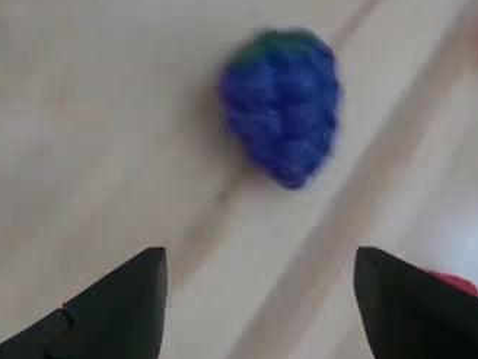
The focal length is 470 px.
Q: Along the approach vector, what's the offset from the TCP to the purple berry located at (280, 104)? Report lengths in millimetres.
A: 71 millimetres.
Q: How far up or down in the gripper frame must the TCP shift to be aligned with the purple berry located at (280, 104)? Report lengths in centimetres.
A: Up: 2.7 centimetres.
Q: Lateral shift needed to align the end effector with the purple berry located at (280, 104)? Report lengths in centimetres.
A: Right: 1.0 centimetres.
